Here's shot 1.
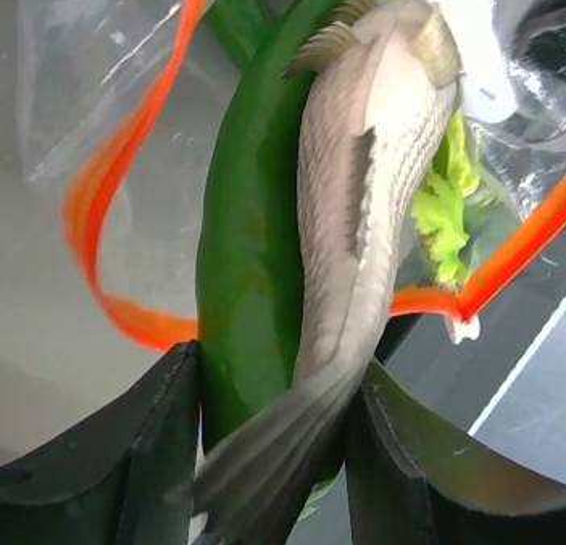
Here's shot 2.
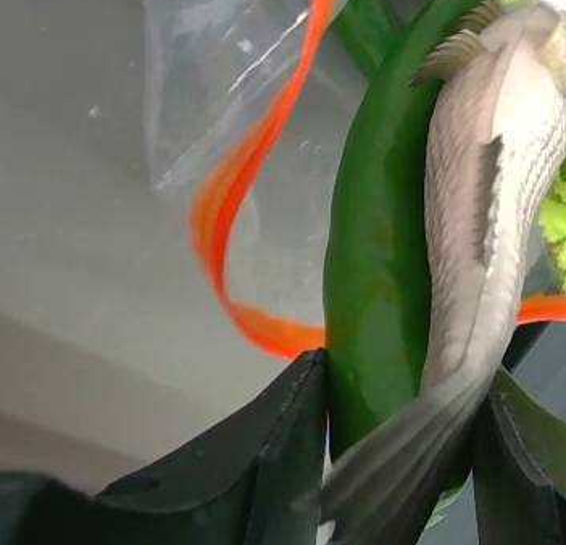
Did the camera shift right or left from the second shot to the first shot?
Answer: Right.
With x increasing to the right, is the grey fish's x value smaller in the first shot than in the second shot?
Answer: Yes.
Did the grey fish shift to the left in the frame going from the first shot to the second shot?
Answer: No.
